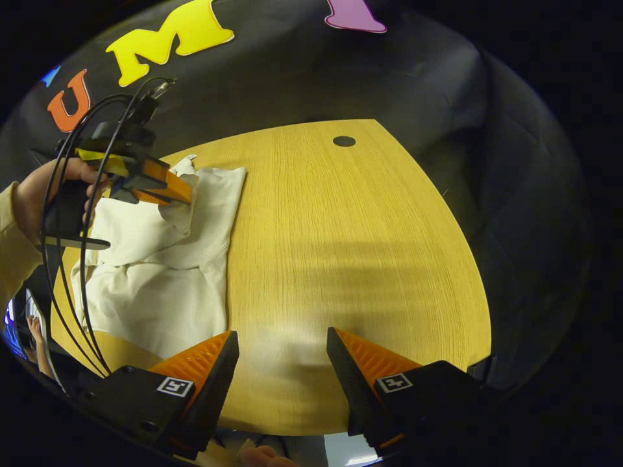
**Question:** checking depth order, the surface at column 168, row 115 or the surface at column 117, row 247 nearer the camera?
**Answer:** the surface at column 117, row 247

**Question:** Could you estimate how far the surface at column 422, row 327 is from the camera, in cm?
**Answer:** approx. 22.1 centimetres

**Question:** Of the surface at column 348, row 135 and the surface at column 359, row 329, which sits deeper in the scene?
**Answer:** the surface at column 348, row 135

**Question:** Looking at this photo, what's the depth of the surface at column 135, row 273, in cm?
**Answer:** approx. 27.8 centimetres

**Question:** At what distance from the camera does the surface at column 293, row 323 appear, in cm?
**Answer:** approx. 24.2 centimetres

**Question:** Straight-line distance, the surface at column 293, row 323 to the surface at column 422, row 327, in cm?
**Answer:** approx. 17.4 centimetres

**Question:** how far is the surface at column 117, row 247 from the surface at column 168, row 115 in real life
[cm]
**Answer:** approx. 45.0 centimetres

